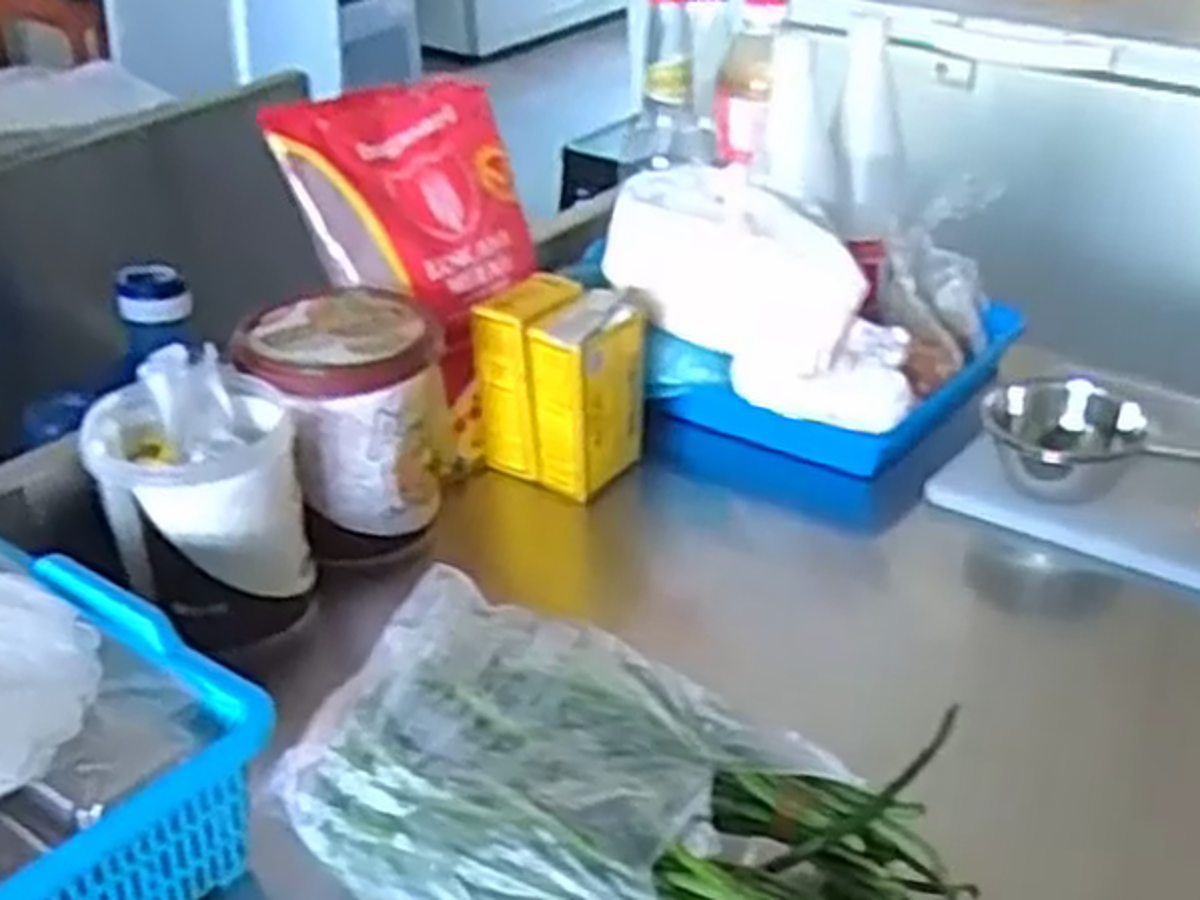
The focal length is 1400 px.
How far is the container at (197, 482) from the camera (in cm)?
80.2
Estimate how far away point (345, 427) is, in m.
0.84
